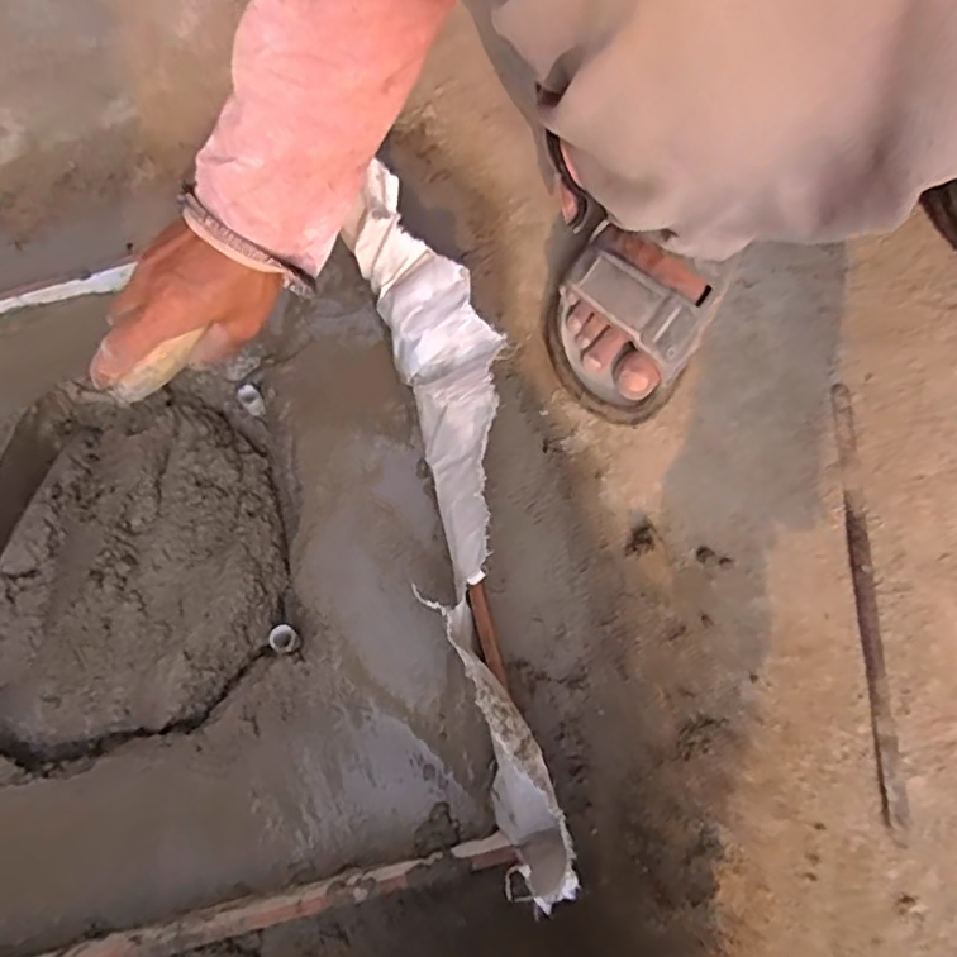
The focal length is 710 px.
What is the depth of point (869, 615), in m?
0.482
